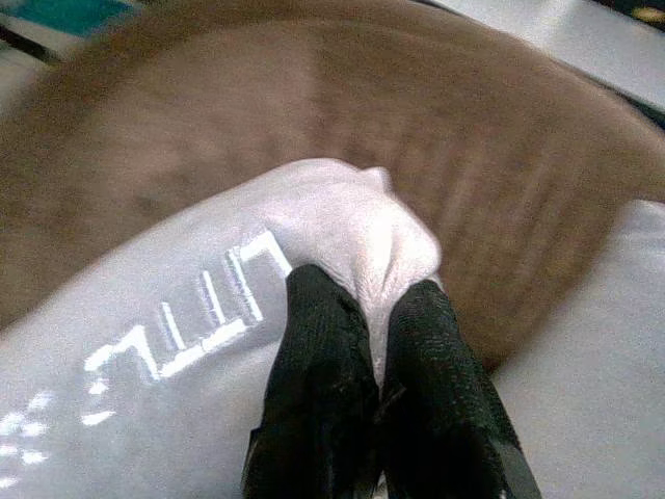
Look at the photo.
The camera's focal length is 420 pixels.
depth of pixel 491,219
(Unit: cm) 46.3 cm.
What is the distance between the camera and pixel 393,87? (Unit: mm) 428 mm.
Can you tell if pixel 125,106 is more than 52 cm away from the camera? No.
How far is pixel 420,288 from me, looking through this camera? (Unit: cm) 7.6 cm.
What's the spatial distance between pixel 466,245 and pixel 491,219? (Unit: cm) 4.0 cm.
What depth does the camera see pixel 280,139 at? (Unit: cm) 41.7 cm.
